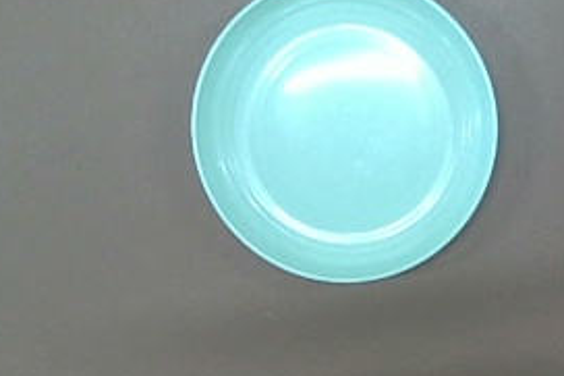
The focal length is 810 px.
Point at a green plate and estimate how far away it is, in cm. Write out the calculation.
Position in the image: (345, 123)
Edges: (191, 126), (496, 126)
Span in pixels = 496 - 191 = 305 px
Physical span ~ 19.8 cm
Distance = focal length * physical span / span in pixels = 810 * 19.8 / 305 = 52.6 cm
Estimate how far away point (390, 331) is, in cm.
56.8
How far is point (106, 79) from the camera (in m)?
0.542
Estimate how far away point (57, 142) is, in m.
0.551
